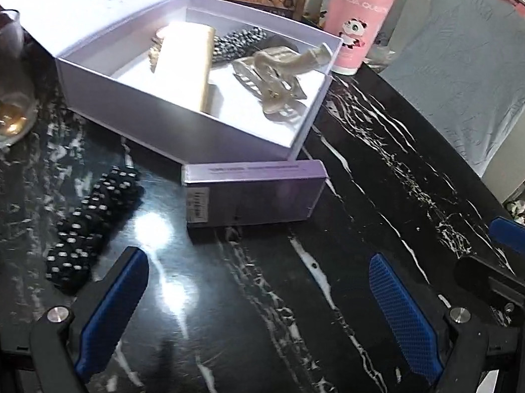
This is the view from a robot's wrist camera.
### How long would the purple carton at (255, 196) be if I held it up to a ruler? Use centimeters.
close to 9 centimeters

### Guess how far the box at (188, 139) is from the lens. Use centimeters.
Around 22 centimeters.

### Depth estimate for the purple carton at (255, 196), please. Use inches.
Estimated at 8 inches.

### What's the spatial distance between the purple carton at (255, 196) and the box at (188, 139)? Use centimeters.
Roughly 7 centimeters.

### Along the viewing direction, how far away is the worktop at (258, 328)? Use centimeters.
Around 17 centimeters.

